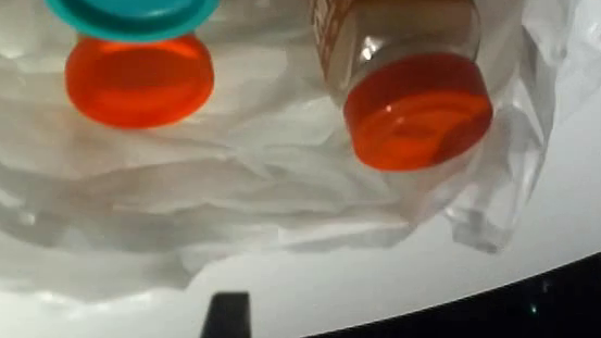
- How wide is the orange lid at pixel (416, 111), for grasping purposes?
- 0.043 m
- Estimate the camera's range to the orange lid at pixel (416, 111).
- 0.238 m
